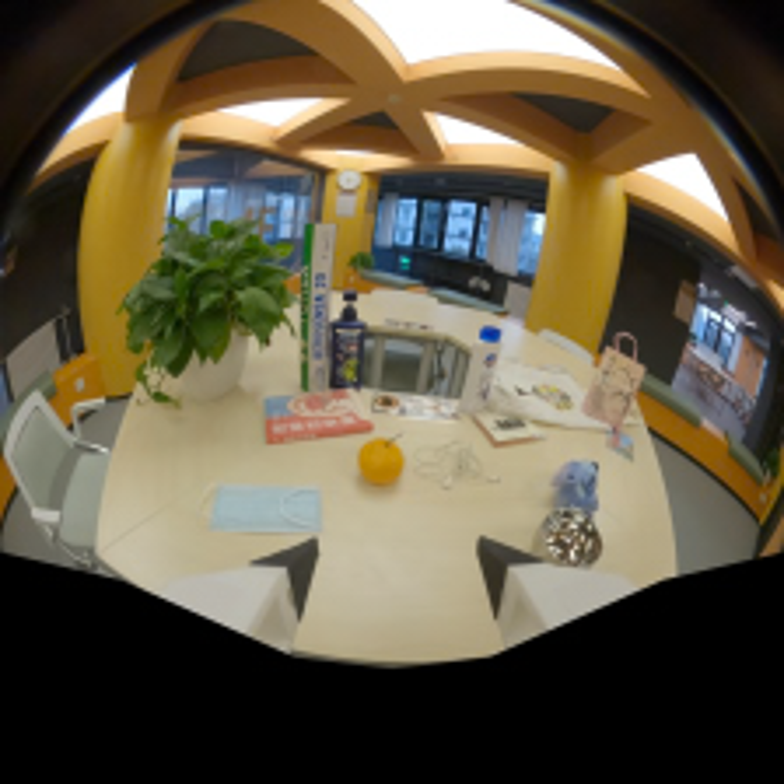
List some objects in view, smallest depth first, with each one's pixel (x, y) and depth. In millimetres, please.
- blue face mask: [236, 509]; 389 mm
- blue plush toy: [575, 484]; 427 mm
- green potted plant: [197, 306]; 427 mm
- orange fruit: [379, 460]; 459 mm
- upright book: [320, 239]; 545 mm
- white cable: [456, 460]; 555 mm
- red book: [299, 414]; 600 mm
- white bottle: [484, 355]; 639 mm
- dark blue pump bottle: [348, 330]; 647 mm
- upright book: [498, 428]; 654 mm
- pink paper bag: [617, 383]; 711 mm
- white office chair: [575, 348]; 1341 mm
- green potted plant: [358, 264]; 4671 mm

